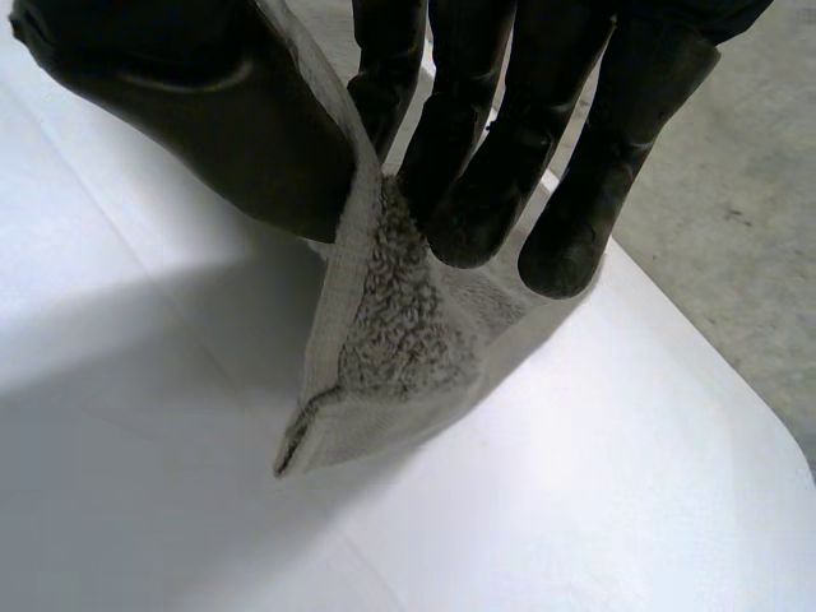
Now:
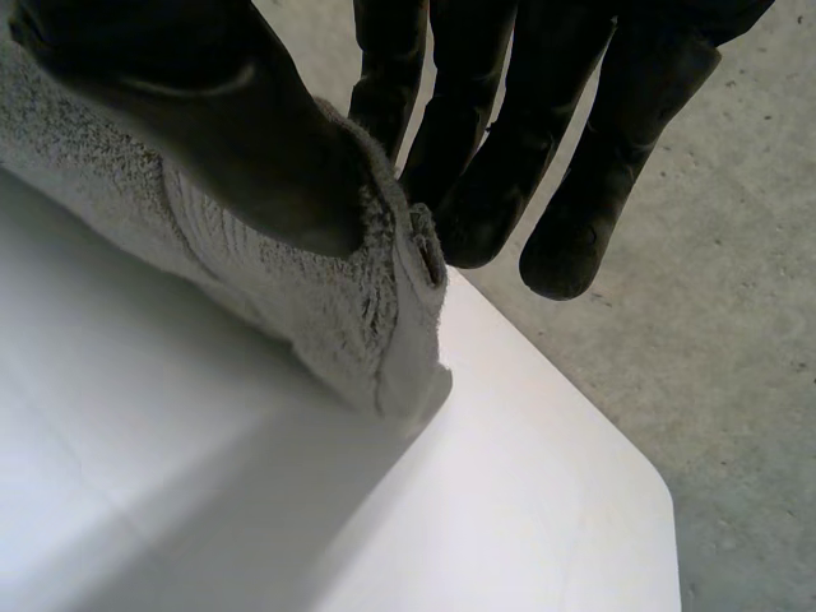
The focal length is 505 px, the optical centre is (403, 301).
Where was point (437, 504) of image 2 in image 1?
[591, 414]
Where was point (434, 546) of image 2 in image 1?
[597, 463]
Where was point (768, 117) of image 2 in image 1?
out of view
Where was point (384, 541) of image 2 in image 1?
[542, 447]
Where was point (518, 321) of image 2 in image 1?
[627, 243]
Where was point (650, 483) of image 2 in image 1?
[782, 438]
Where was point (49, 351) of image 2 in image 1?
[101, 123]
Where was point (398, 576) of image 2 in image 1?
[565, 494]
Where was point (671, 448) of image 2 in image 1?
[805, 400]
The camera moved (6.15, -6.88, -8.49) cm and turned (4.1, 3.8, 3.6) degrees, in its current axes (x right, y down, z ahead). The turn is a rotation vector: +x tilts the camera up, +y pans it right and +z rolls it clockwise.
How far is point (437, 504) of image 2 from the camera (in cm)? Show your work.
Same point in image 1: (591, 414)
Lens distortion: small
With the camera's turn undone = (591, 414) rotated by (-4.1, -3.8, -3.6) degrees = (564, 439)
Disparity in x = 564 - 437 = 127 px
Pixels from centre = 564 - 403 = 161 px
Depth = (focal length * move right - pixels from centre * move ahead) / disparity = (505 * 6.15 - 161 * (-8.49)) / 127 = (3105.75 - (-1366.89)) / 127 = 4472.64 / 127 = 35.2 cm
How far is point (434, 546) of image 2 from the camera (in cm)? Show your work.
Same point in image 1: (597, 463)
Lens distortion: small
With the camera's turn undone = (597, 463) rotated by (-4.1, -3.8, -3.6) degrees = (575, 488)
Disparity in x = 575 - 434 = 141 px
Pixels from centre = 575 - 403 = 172 px
Depth = (focal length * move right - pixels from centre * move ahead) / disparity = (505 * 6.15 - 172 * (-8.49)) / 141 = (3105.75 - (-1460.28)) / 141 = 4566.03 / 141 = 32.4 cm
